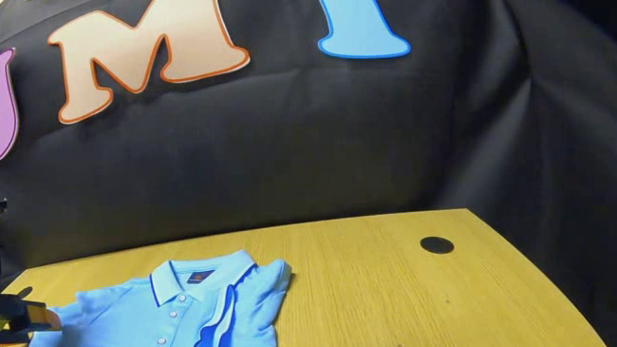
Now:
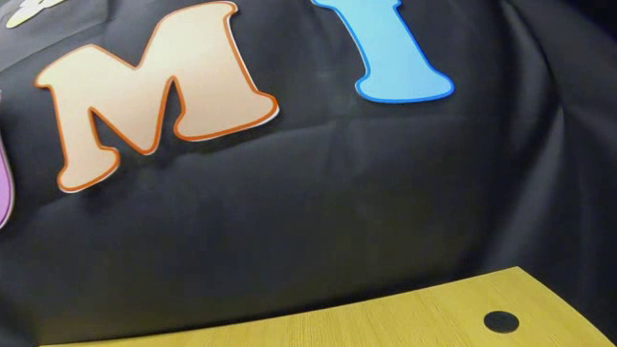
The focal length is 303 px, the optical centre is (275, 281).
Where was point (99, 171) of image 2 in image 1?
[94, 106]
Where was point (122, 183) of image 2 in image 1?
[113, 115]
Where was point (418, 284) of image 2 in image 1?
[367, 213]
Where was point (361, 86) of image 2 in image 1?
[323, 43]
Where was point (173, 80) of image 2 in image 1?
[163, 37]
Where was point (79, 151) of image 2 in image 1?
[79, 91]
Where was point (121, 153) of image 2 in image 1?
[114, 92]
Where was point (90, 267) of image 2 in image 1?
[80, 189]
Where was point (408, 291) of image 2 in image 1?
[358, 218]
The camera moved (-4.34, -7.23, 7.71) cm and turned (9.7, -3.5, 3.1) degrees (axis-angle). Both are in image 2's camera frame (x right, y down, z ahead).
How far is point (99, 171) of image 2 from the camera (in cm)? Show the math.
In image 1: (94, 106)
Lens distortion: too large to triangulate
Estimated depth ≈ 36.5 cm
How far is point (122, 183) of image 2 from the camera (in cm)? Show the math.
In image 1: (113, 115)
Lens distortion: too large to triangulate
Estimated depth ≈ 38.0 cm
